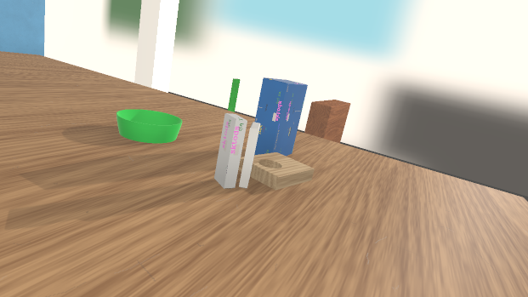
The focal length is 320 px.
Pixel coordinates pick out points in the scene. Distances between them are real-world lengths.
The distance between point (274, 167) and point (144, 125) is 5.7 in.
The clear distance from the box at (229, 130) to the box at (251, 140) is 0.2 in.
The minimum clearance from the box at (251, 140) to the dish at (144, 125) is 4.2 in.
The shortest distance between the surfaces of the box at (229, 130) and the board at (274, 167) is 1.1 in.
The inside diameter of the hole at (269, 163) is 1.0 in.
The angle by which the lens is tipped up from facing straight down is 75 deg.
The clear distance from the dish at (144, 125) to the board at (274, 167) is 3.6 in.
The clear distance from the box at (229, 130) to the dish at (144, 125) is 3.9 in.
